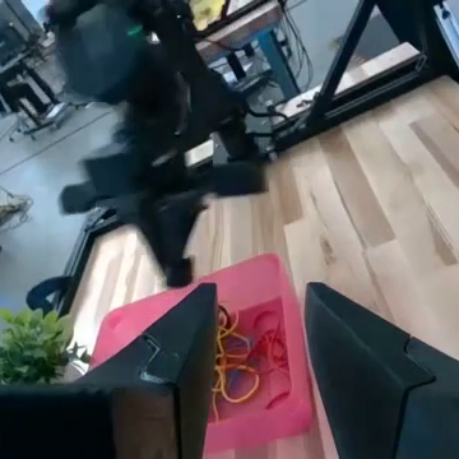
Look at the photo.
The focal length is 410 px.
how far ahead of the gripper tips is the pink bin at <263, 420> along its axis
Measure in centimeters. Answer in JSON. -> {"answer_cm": 18.1}
